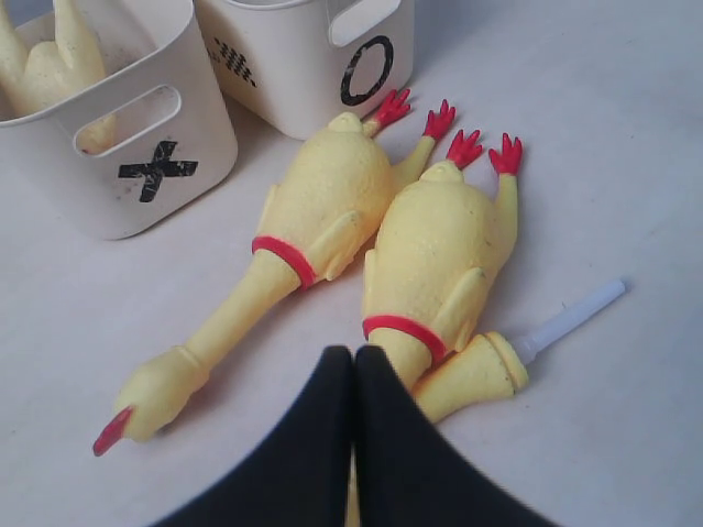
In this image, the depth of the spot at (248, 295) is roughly 35.8 centimetres.
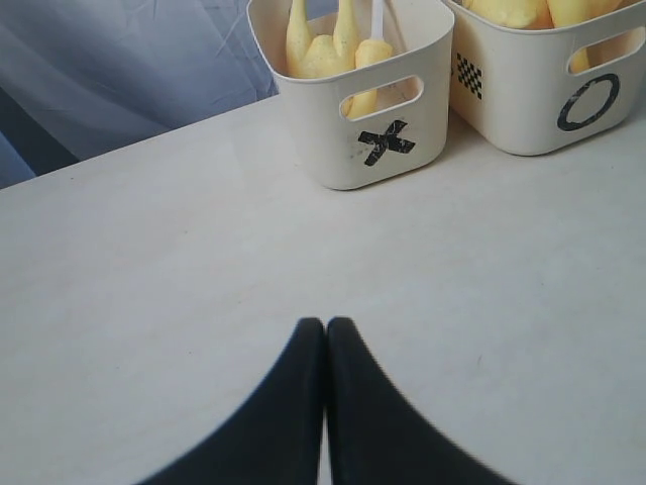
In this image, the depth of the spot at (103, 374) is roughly 43.4 centimetres.
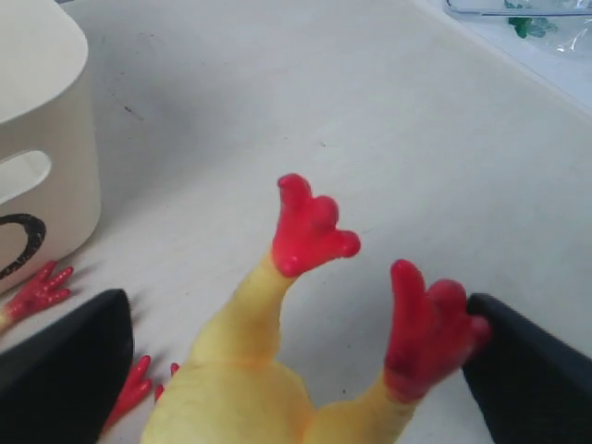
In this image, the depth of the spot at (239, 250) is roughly 35.4 centimetres.
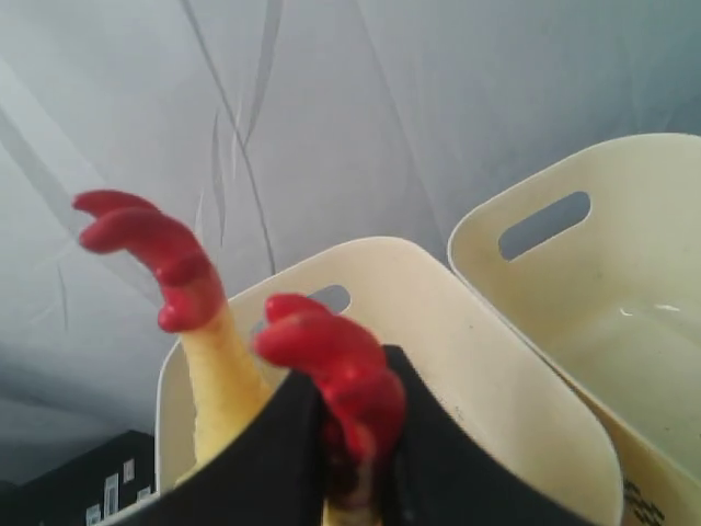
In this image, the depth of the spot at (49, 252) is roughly 47.1 centimetres.
